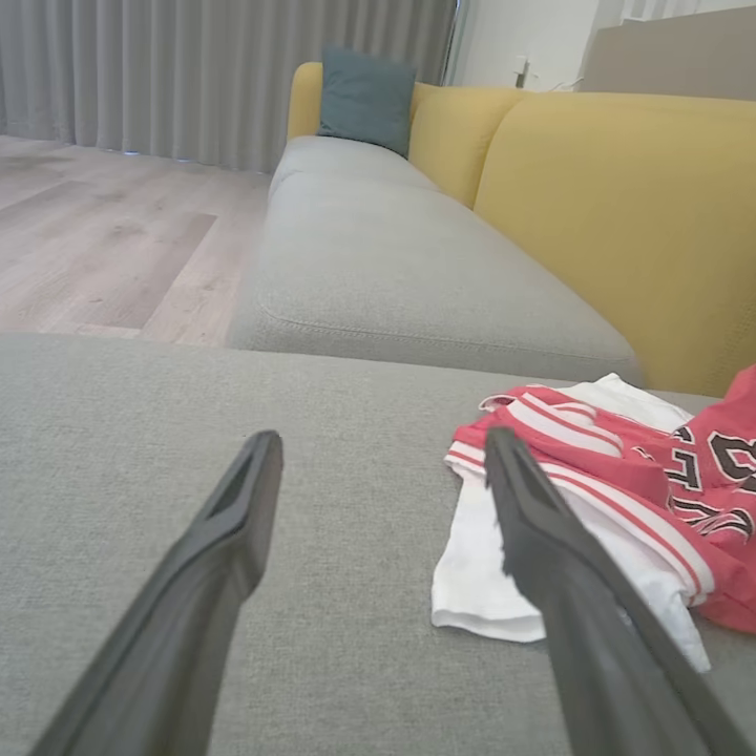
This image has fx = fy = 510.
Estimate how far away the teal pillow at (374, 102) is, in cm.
244.7
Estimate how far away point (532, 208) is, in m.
1.183
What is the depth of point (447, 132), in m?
1.910
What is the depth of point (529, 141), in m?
1.243
